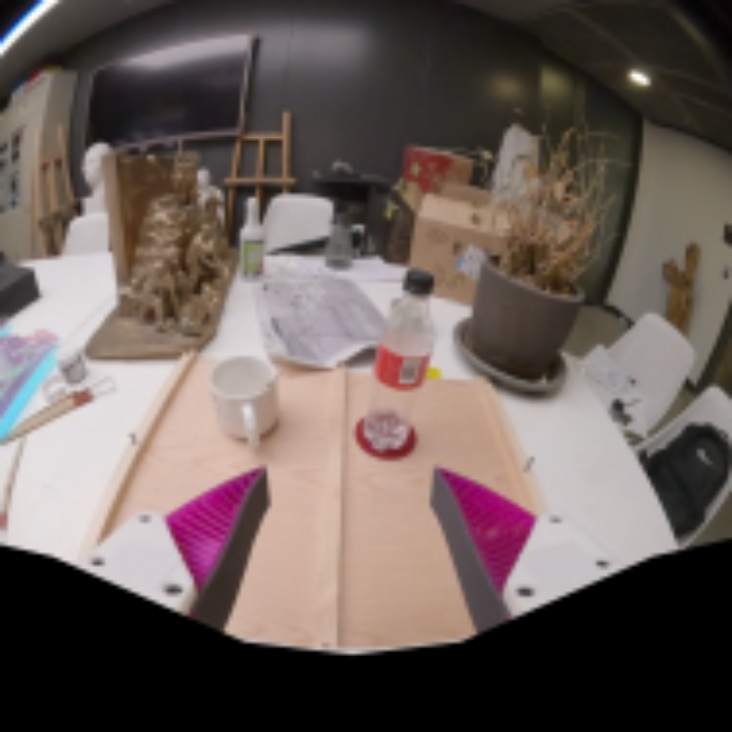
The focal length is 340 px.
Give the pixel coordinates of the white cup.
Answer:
(245, 396)

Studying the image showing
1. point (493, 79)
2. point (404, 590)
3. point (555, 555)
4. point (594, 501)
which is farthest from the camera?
point (493, 79)

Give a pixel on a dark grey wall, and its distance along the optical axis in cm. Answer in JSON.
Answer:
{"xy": [346, 71], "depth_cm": 167.5}

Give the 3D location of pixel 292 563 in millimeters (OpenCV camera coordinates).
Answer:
(-76, 214, 312)

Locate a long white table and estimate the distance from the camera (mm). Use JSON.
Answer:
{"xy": [579, 458], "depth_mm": 480}

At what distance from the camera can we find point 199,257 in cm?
64.9

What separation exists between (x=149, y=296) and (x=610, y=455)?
92.2 cm

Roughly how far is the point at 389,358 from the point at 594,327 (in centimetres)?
331.2

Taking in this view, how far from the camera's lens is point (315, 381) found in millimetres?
565

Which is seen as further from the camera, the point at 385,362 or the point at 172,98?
the point at 172,98

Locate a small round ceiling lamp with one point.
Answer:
(640, 79)

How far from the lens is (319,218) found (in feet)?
5.581

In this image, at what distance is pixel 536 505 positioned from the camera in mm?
385

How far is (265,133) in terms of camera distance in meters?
1.877

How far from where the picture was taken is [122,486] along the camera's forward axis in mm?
315

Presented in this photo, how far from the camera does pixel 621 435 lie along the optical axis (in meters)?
0.533

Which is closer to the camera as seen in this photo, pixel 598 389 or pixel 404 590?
pixel 404 590

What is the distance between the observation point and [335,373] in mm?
566

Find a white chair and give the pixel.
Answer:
(722,412)

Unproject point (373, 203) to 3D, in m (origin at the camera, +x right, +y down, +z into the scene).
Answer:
(0.060, -1.117, 2.145)

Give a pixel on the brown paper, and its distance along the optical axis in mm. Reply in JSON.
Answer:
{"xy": [338, 536], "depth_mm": 333}

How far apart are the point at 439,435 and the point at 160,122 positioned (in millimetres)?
2682

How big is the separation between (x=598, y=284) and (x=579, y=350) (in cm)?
145.0
